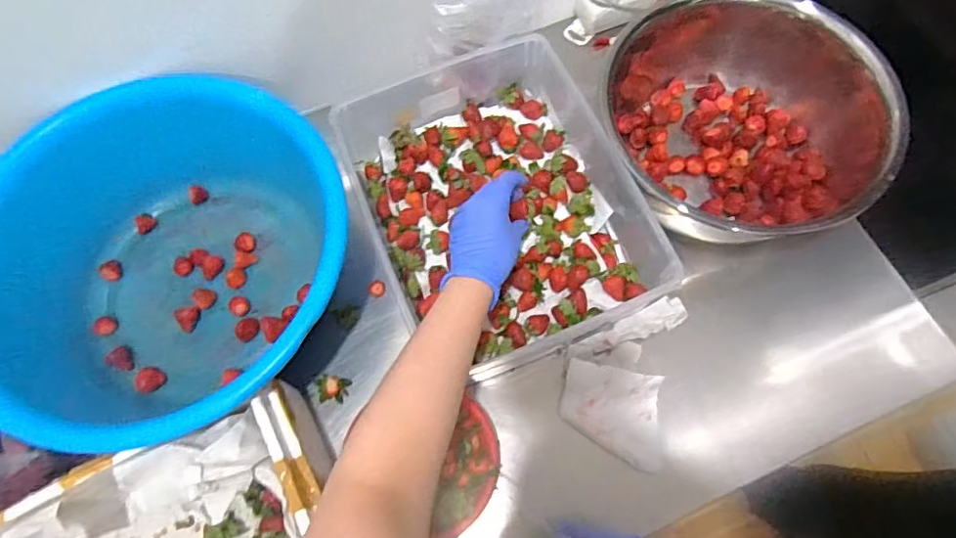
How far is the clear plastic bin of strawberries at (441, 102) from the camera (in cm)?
65.6
